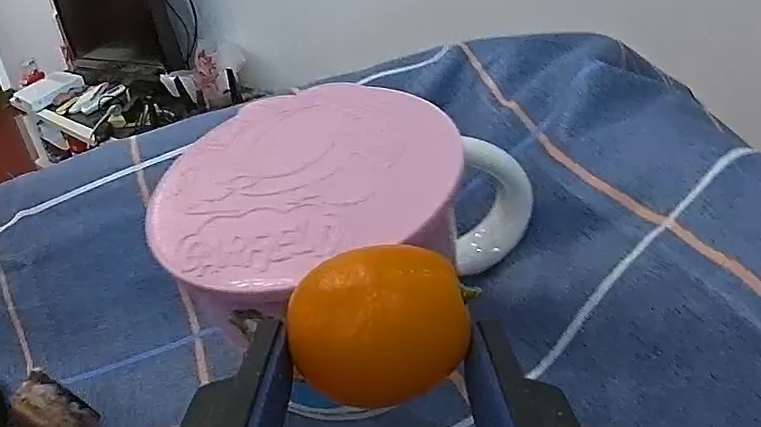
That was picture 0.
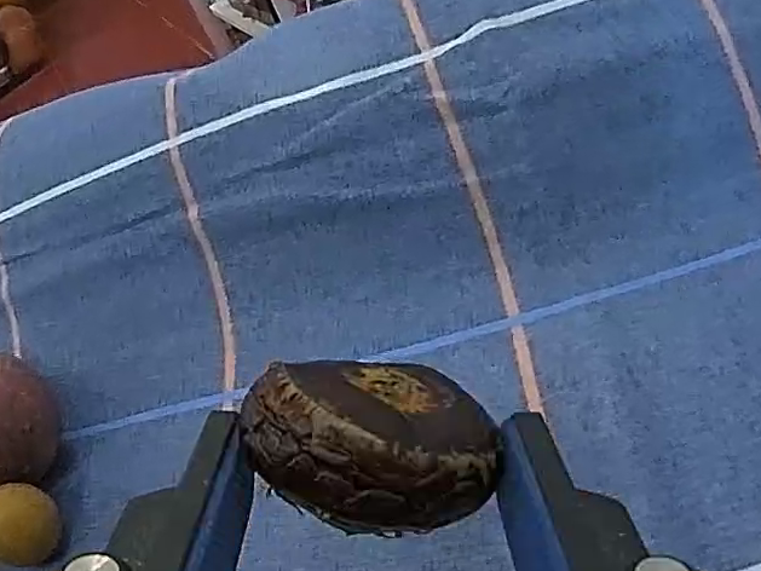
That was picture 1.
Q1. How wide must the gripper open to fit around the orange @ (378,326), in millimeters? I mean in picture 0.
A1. 37 mm.

